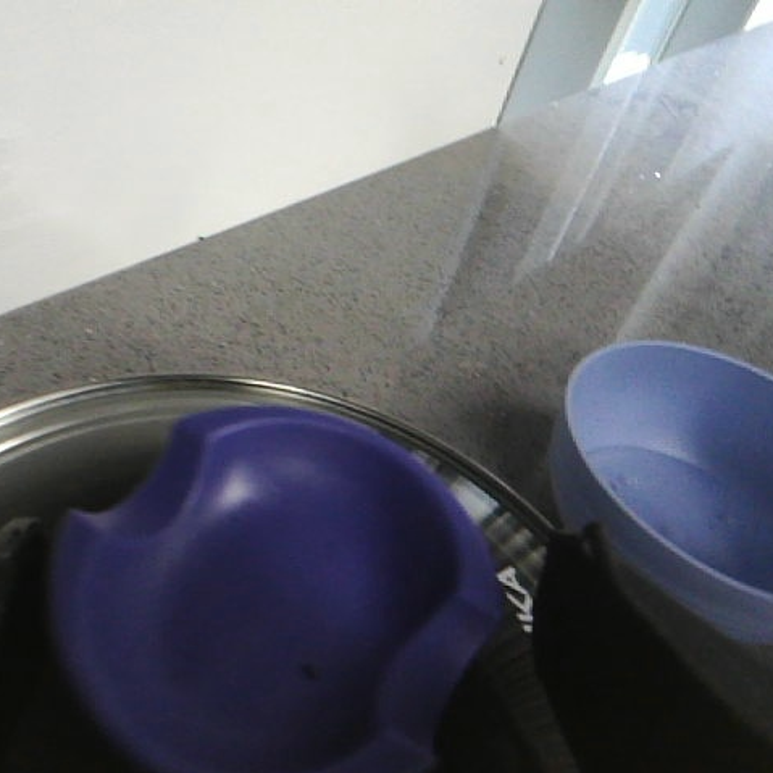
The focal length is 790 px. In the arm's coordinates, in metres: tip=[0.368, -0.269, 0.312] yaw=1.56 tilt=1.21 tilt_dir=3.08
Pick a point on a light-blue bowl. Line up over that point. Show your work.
Light-blue bowl: at (683, 451)
Spot straight below the gripper: (299, 581)
Error right in the picture ≈ 0.218 m
Error up in the picture ≈ 0.200 m
Picture right, in the arm's axes = (cos(yaw), sin(yaw)) = (cos(1.56), sin(1.56)) = (0.011, 1.000)
Picture up, in the arm's axes = (-sin(yaw), cos(yaw)) = (-1.000, 0.011)
Move = error right * picture right + error up * picture up = 0.218 * (0.011, 1.000) + 0.200 * (-1.000, 0.011) = (-0.198, 0.220) m
Target = tip + move = (0.368, -0.269) + (-0.198, 0.220) = (0.170, -0.049) m
Distance to move = sqrt((-0.198)^2 + 0.220^2) = 0.296 m
Lined up before moving (within 0.02 m)? 0.296 >= 0.02, so no
